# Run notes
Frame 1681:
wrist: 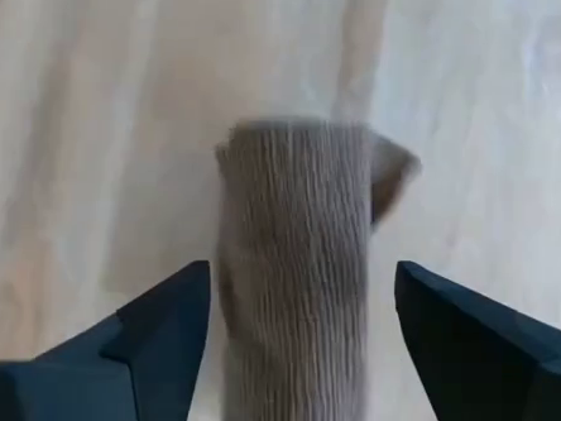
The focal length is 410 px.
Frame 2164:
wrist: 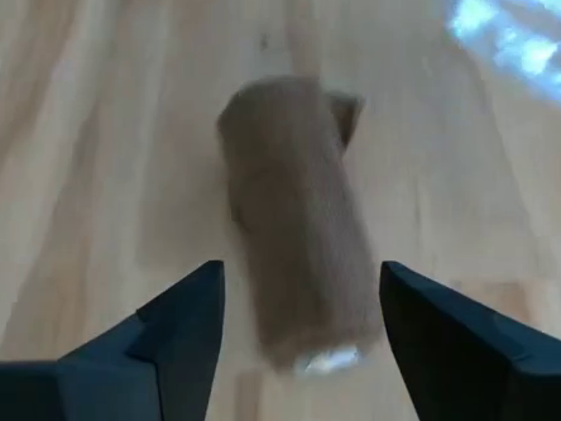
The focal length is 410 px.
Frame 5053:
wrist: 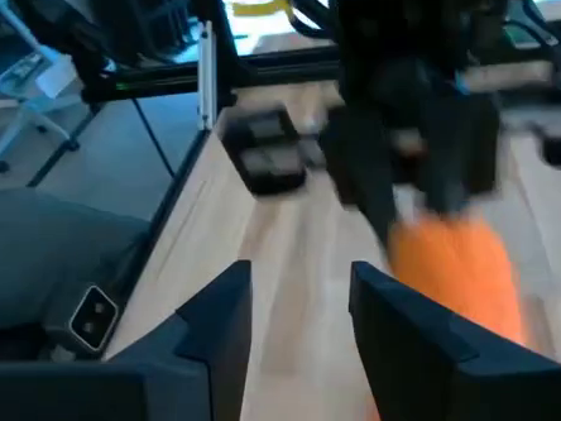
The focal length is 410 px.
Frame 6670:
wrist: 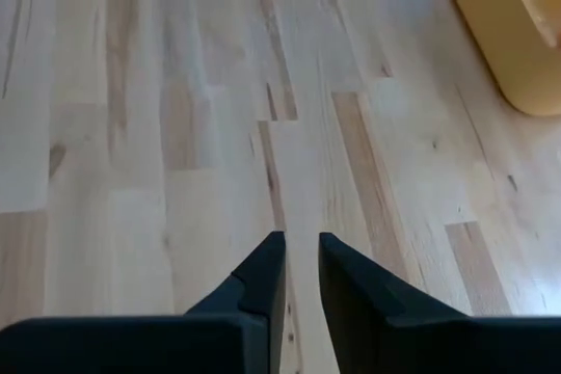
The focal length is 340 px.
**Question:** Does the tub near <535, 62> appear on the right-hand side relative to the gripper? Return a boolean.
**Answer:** True

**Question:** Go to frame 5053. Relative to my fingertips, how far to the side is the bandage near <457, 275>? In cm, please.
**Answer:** Best guess: 5.3 centimeters right.

